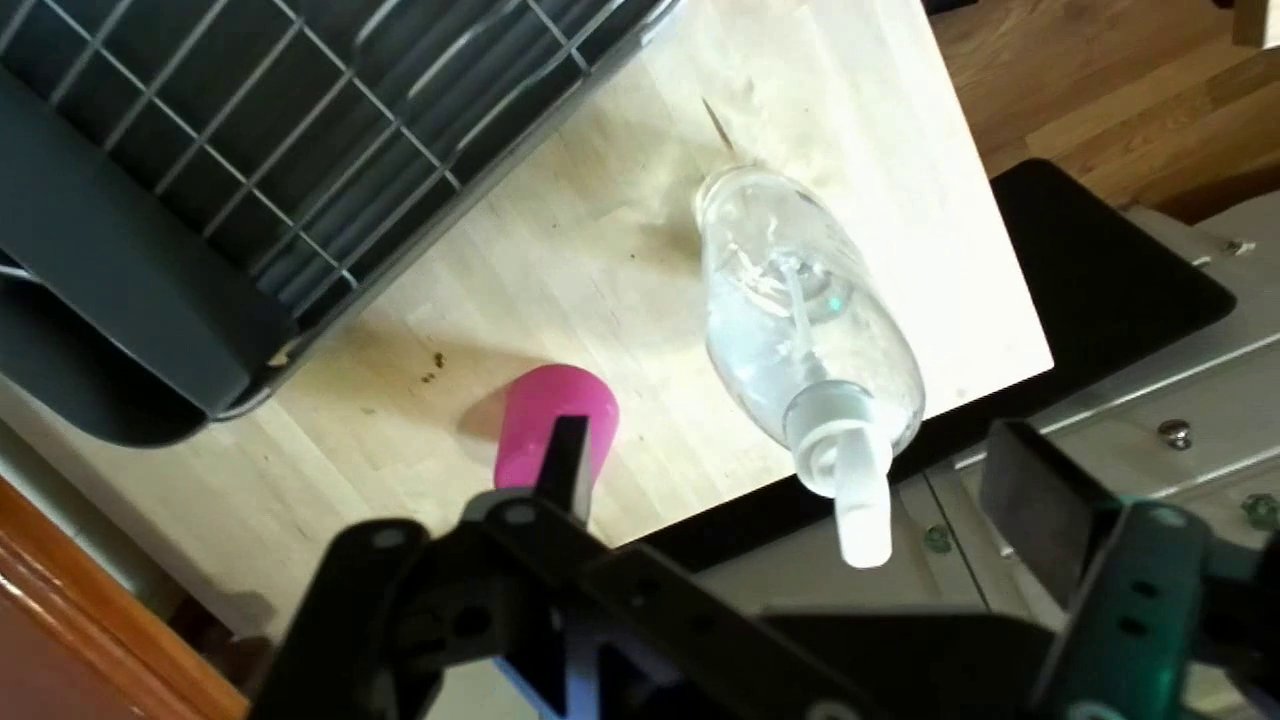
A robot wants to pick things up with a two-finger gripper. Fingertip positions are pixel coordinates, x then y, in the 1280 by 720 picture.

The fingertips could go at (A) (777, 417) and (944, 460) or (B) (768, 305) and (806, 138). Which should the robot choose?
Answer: A

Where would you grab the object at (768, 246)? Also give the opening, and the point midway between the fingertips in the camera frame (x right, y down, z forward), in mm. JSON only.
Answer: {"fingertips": [[749, 456], [943, 464]], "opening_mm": 59, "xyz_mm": [61, 30, 224]}

